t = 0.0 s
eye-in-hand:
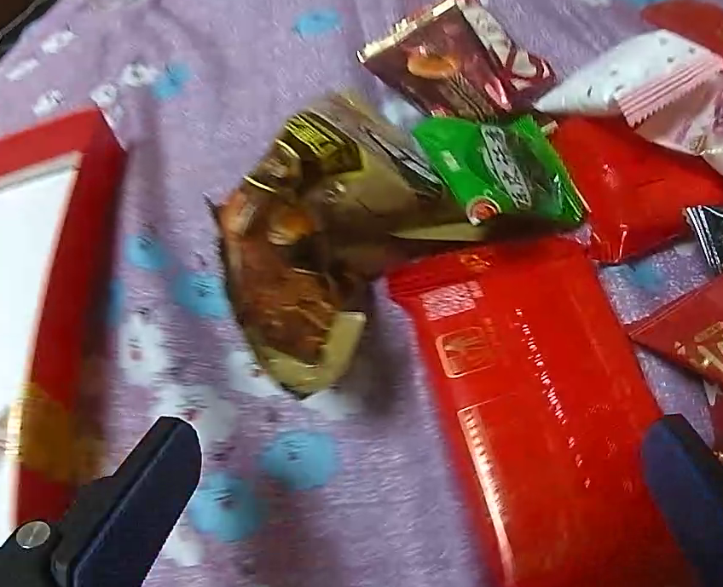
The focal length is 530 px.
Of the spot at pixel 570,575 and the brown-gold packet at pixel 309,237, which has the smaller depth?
the spot at pixel 570,575
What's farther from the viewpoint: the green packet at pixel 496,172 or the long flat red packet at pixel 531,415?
the green packet
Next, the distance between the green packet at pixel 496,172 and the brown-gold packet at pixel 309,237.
5.7 centimetres
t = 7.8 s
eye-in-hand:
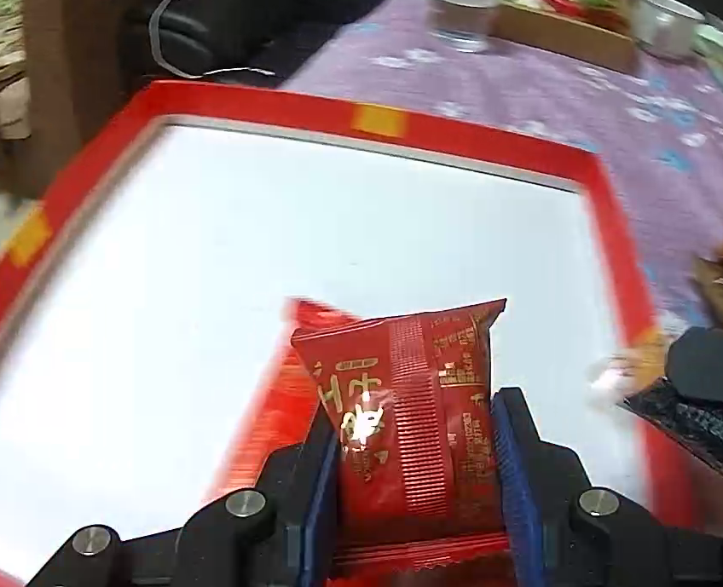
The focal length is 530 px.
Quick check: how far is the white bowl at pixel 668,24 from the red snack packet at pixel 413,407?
57.1 centimetres
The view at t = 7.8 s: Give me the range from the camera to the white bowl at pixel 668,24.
45.1 centimetres
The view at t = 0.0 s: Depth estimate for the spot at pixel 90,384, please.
16.3 centimetres
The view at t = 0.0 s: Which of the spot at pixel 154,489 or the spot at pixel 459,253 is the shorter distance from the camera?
the spot at pixel 154,489
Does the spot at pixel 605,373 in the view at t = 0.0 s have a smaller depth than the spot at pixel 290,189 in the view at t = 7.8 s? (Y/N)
Y
